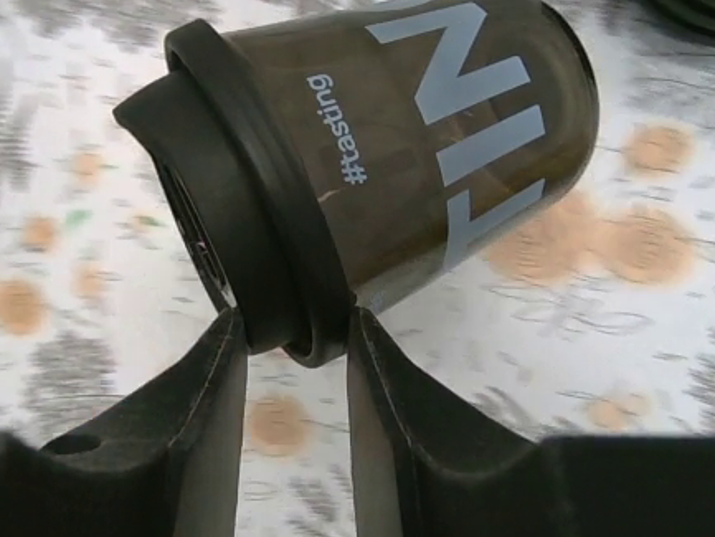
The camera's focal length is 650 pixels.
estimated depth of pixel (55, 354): 31.4 cm
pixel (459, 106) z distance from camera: 14.4 cm
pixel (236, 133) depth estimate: 12.1 cm
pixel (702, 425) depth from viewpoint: 26.2 cm
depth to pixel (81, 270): 31.1 cm
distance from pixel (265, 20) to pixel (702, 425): 24.9 cm
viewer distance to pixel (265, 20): 29.3 cm
